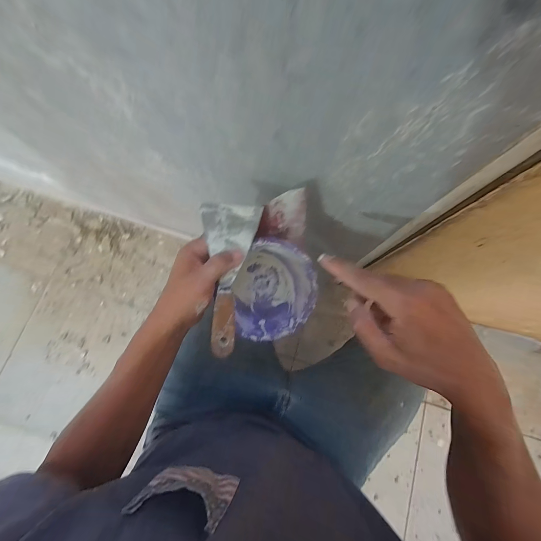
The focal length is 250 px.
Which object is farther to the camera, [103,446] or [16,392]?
[16,392]

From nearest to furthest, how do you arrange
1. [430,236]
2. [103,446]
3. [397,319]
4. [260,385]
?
[397,319] < [103,446] < [430,236] < [260,385]

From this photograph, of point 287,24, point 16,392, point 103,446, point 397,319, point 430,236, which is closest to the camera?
point 287,24

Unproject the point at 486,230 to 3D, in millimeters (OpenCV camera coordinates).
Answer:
(277, -51, 327)

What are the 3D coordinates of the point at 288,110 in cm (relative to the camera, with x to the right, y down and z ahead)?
(1.7, -14.8, 23.5)

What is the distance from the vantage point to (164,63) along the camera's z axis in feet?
0.74

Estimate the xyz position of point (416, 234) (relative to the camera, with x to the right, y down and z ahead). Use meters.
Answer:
(0.228, -0.056, 0.398)

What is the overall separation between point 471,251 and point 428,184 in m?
0.20

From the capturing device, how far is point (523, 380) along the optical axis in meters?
0.78

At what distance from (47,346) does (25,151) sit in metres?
0.54

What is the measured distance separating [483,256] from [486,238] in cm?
6.4

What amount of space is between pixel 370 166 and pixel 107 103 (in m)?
0.31

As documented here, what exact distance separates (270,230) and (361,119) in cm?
15.9

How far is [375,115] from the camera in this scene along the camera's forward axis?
21.3cm

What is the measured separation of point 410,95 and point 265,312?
11.33 inches

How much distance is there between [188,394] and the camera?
422 millimetres

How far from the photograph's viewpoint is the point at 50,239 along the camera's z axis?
849 mm

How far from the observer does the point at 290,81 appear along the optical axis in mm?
208

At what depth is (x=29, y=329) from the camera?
2.516 feet

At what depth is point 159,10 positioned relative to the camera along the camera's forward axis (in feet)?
0.61

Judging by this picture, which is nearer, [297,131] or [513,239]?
[297,131]

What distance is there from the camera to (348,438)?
17.20 inches

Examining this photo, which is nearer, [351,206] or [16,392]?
[351,206]
